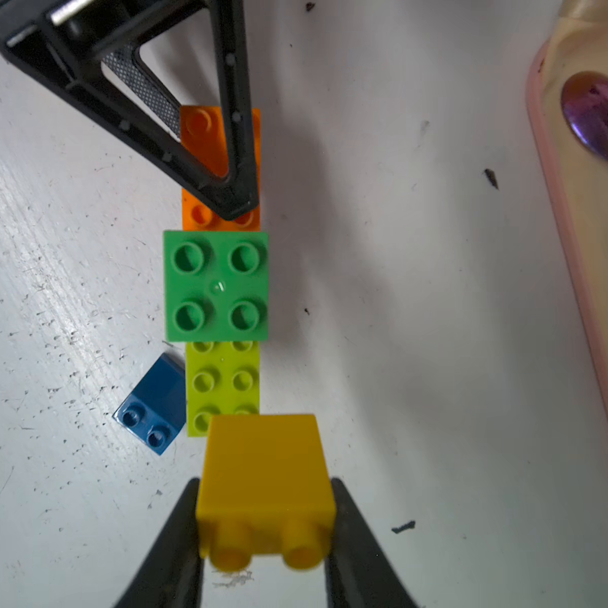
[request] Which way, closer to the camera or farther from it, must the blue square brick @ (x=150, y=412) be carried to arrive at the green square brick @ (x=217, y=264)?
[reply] closer
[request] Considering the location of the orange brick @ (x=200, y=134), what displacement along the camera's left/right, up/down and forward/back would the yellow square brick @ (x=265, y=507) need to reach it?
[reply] left by 24 mm; up by 103 mm; forward by 57 mm
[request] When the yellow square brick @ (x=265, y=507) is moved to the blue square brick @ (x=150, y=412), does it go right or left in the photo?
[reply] left
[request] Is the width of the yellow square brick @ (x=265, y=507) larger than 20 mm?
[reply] yep
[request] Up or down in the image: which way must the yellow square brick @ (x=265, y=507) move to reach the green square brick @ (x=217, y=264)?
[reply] up
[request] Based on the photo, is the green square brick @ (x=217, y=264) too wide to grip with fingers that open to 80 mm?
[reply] nope
